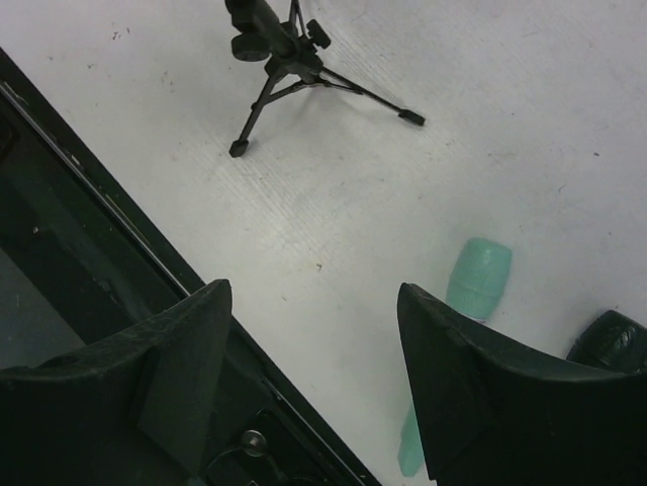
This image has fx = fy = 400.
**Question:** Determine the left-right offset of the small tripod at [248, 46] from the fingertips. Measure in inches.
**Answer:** Left by 1.5 inches

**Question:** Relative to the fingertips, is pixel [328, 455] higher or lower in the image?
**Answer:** Lower

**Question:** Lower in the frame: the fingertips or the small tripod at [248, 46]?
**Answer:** The fingertips

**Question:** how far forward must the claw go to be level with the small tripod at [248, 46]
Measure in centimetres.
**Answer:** About 14.4 centimetres

